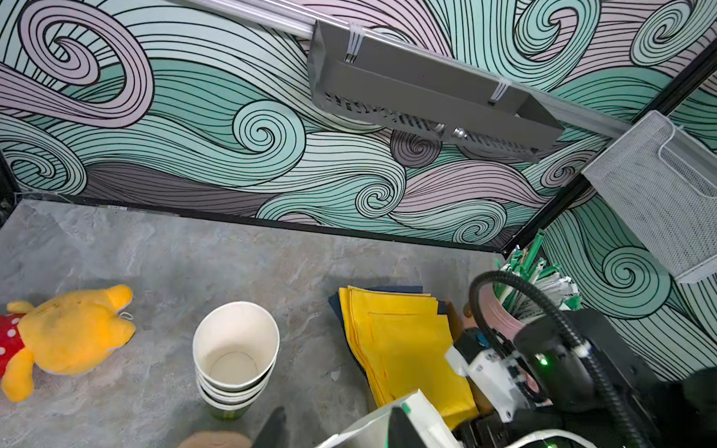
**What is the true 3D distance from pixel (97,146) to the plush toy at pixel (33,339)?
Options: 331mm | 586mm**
331mm

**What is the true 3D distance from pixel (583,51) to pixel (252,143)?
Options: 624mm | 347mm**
624mm

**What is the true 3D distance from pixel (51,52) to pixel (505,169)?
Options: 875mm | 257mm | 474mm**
875mm

